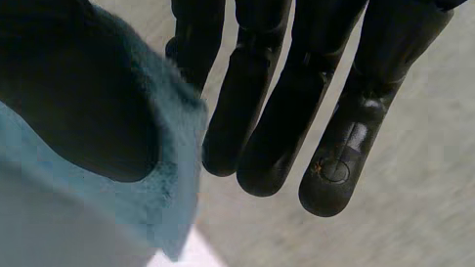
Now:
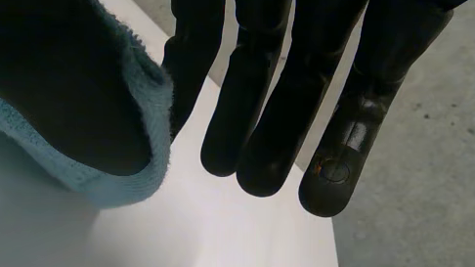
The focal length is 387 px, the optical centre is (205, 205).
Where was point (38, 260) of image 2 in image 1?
out of view
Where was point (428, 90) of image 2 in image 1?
out of view
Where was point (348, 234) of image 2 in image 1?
out of view
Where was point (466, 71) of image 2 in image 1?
out of view
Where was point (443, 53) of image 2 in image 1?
[430, 261]
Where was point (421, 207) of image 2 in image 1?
out of view
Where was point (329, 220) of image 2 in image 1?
out of view
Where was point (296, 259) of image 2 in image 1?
out of view
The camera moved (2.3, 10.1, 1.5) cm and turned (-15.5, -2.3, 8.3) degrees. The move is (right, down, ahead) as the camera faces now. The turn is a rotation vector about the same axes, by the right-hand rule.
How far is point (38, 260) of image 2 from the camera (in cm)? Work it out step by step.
Match in image 1: out of view, so can't triangulate
Depth: about 18.8 cm
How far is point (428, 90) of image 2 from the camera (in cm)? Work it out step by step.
Match in image 1: out of view, so can't triangulate
Depth: about 60.3 cm
